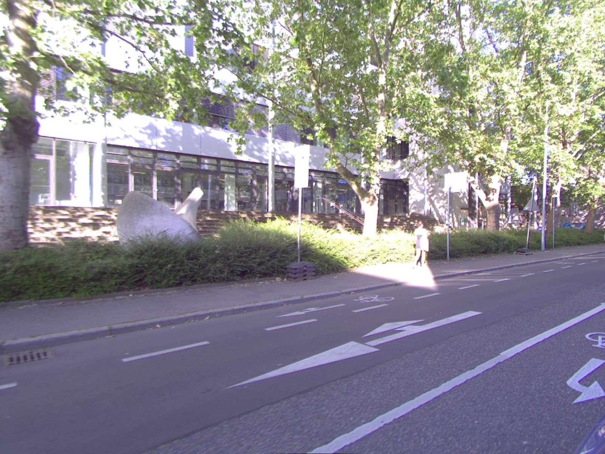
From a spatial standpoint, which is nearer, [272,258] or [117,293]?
[117,293]

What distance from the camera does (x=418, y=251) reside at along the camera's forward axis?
42.0 feet

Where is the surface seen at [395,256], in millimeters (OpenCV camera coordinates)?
(3306, 996, 13185)

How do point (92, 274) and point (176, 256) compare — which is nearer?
point (92, 274)

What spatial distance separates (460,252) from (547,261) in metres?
3.84

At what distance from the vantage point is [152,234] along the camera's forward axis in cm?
876

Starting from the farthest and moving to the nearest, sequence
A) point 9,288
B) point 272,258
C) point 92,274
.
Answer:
point 272,258, point 92,274, point 9,288

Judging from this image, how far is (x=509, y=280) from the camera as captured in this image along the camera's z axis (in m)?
10.2

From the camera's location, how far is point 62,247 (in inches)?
327

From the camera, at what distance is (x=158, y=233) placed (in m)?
8.85

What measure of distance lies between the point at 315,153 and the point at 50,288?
22.1 meters

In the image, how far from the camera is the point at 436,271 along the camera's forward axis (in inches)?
472

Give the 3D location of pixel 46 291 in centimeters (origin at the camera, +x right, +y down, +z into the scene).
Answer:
(-470, 114, 713)

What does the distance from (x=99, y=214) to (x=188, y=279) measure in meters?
8.21

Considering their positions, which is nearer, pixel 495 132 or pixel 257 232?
pixel 257 232

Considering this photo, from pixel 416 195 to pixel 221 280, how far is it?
2542cm

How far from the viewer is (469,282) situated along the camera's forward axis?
398 inches

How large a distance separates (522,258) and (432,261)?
5309 millimetres

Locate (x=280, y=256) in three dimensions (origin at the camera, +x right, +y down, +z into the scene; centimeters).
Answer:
(-58, 76, 1017)

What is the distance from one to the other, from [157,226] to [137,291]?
64.8 inches

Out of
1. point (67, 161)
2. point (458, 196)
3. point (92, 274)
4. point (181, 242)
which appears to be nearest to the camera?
point (92, 274)

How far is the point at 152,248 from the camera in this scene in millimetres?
8281

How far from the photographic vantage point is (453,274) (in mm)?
11844
